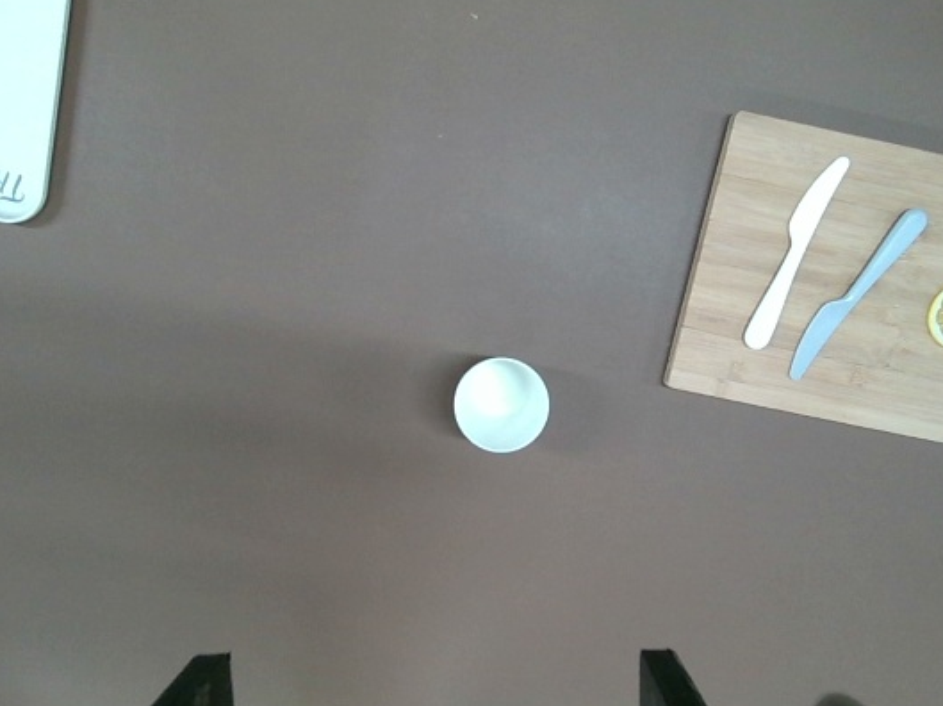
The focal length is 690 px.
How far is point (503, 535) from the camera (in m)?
0.660
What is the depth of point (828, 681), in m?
0.689
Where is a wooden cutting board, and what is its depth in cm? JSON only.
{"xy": [883, 373], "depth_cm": 61.7}
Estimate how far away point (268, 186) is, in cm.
59.6
